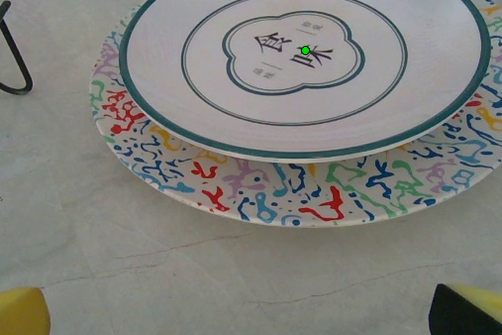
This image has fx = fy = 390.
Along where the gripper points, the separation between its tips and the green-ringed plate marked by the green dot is 173 millimetres.
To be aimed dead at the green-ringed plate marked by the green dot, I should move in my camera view up.
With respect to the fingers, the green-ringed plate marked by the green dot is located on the right.
